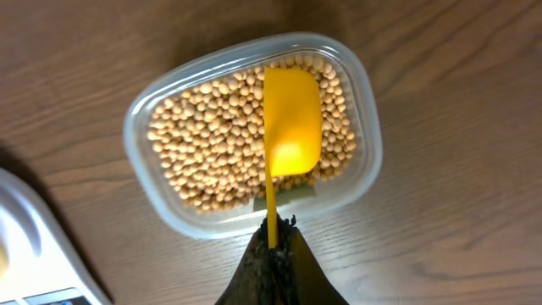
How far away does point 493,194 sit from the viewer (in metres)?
0.271

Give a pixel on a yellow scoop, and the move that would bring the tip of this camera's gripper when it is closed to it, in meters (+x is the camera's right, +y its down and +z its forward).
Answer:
[291,119], offset (0.012, -0.052, 0.049)

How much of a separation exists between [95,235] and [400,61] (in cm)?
34.7

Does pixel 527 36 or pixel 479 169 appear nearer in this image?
pixel 527 36

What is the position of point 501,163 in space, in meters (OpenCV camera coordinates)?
(0.223, 0.012, 0.260)

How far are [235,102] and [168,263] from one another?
0.217 meters

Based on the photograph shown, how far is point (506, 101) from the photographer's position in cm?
24.2

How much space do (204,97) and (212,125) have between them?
20 millimetres

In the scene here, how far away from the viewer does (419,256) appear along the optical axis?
296 mm

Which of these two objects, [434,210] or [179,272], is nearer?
[434,210]

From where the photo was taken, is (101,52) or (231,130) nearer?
(231,130)

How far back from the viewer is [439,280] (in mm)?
307

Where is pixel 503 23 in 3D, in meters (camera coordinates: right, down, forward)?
(0.192, -0.104, 0.223)

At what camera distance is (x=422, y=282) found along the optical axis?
1.010 feet

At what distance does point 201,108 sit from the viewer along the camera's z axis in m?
0.185

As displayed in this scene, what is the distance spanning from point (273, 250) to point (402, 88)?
214 millimetres

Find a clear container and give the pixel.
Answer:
[365,161]

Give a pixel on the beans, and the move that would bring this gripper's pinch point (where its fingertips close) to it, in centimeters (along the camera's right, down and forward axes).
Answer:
(203, 145), offset (-4.5, -3.9, 9.6)

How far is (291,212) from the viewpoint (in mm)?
202

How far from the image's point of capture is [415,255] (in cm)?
29.6
